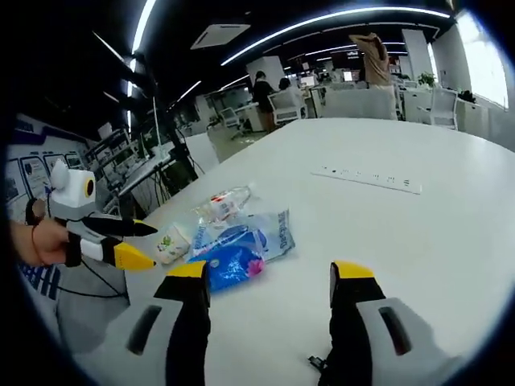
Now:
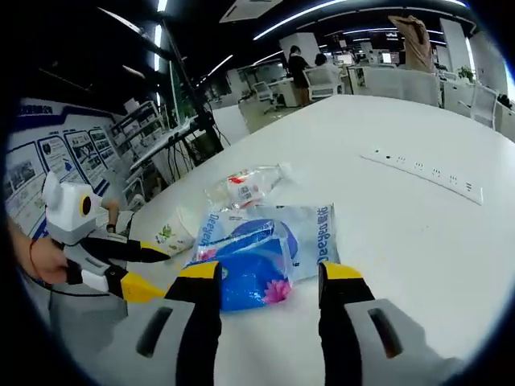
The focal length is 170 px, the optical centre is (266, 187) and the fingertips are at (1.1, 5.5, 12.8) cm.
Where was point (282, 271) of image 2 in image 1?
[257, 253]
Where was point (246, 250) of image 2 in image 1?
[230, 244]
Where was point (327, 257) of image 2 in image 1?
[286, 243]
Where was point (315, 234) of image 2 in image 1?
[276, 229]
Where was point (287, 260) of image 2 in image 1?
[259, 246]
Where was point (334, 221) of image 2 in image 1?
[289, 220]
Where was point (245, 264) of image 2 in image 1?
[231, 254]
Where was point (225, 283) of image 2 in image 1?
[217, 270]
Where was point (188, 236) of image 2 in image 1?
[185, 242]
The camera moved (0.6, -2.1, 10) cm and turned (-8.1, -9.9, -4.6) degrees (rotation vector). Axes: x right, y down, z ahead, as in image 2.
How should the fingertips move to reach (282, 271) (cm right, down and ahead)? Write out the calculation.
In image 1: (257, 253)
Lens distortion: small
Without the rotation = (257, 253) rotated by (8.1, 9.9, 4.6) degrees = (282, 227)
Parallax in y = 227 − 271 = -44 px
Pixels from centre = 227 − 187 = 40 px
Depth = (focal length × move down − pixels from centre × move ahead) ÷ parallax = (170 × (-2.1) − 40 × 10) ÷ (-44) = (-357 − 400) ÷ (-44) = -757 ÷ (-44) = 17.2 cm
Right of the camera ≈ 1.8 cm
Down from the camera ≈ 9.3 cm
From the fingertips = (right, down, depth) − fingertips = (1.8, 9.3, 17.2) − (1.1, 5.5, 12.8) = (0.7, 3.8, 4.4) cm
Between the fingers? no
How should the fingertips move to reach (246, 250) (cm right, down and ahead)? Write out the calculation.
In image 1: (230, 244)
Lens distortion: small
Without the rotation = (230, 244) rotated by (8.1, 9.9, 4.6) degrees = (257, 216)
Parallax in y = 216 − 250 = -34 px
Pixels from centre = 216 − 187 = 29 px
Depth = (focal length × move down − pixels from centre × move ahead) ÷ parallax = (170 × (-2.1) − 29 × 10) ÷ (-34) = (-357 − 290) ÷ (-34) = -647 ÷ (-34) = 19.0 cm
Right of the camera ≈ -2.3 cm
Down from the camera ≈ 7.4 cm
From the fingertips = (right, down, depth) − fingertips = (-2.3, 7.4, 19.0) − (1.1, 5.5, 12.8) = (-3.4, 1.9, 6.2) cm
Between the fingers? no
